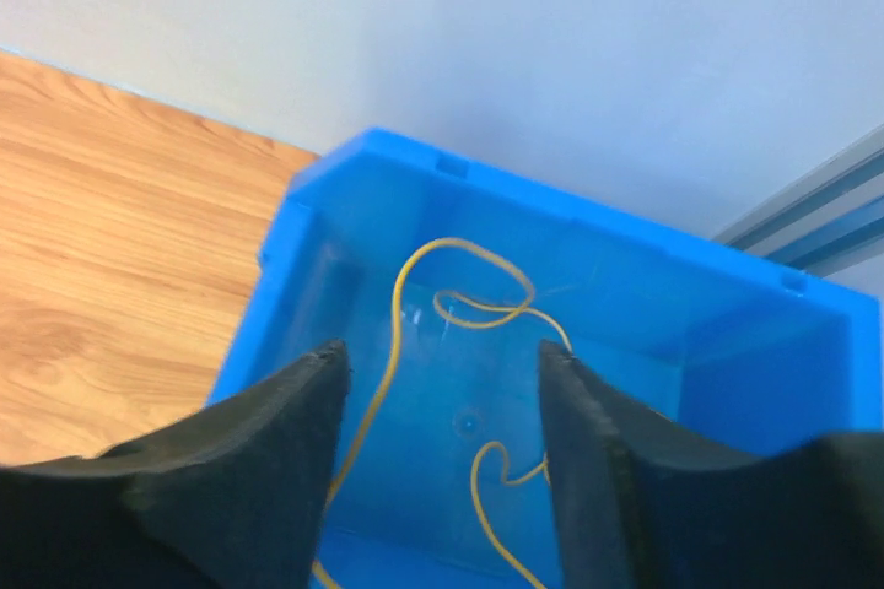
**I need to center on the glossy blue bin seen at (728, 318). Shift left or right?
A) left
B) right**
B) right

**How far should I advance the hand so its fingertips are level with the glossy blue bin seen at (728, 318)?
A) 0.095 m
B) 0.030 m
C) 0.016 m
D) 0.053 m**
D) 0.053 m

